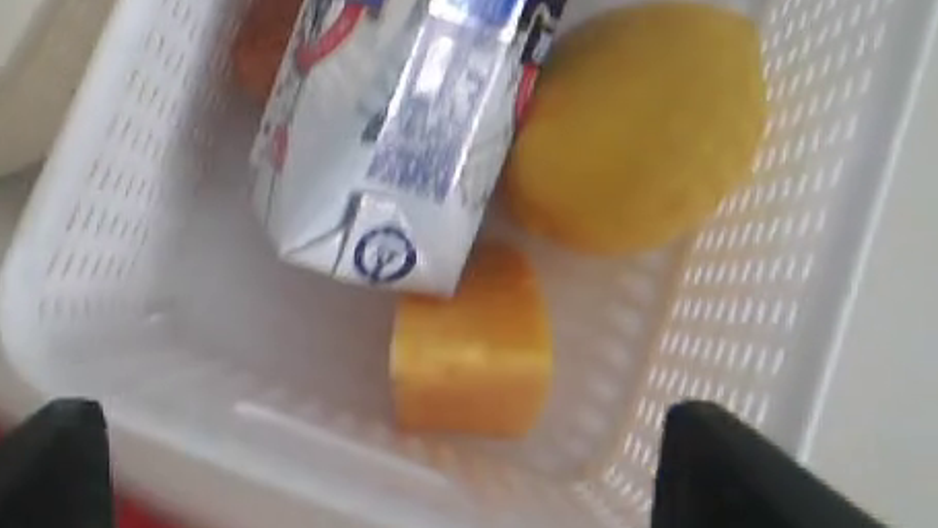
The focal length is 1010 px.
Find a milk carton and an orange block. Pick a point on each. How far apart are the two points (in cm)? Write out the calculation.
Milk carton: at (427, 46), depth ≈ 20.7 cm
Orange block: at (469, 343), depth ≈ 21.3 cm
Offset across the image ≈ 6.2 cm
Depth offset = 21.3 − 20.7 = 0.6 cm
Straight-line distance = √(offset across the image² + depth offset²) = √(6.2² + 0.6²) = 6.2 cm
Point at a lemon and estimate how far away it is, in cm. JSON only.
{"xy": [635, 126], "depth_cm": 22.3}
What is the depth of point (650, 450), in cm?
24.1
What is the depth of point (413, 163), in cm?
21.2
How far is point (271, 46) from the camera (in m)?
0.254
